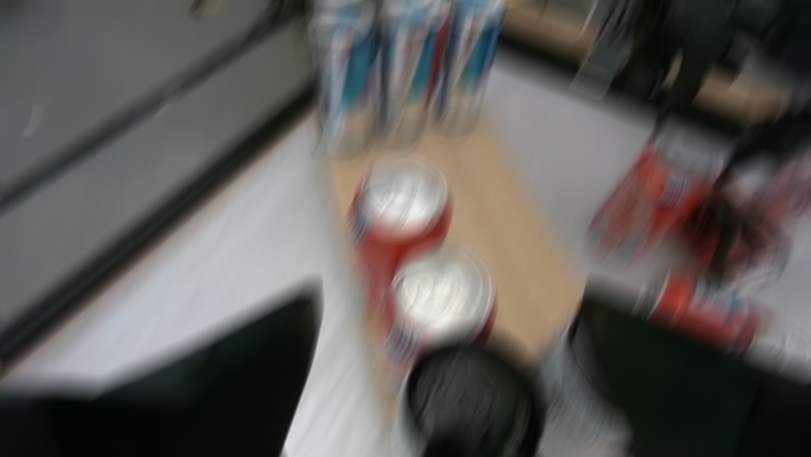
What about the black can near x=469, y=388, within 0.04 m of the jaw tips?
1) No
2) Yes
1
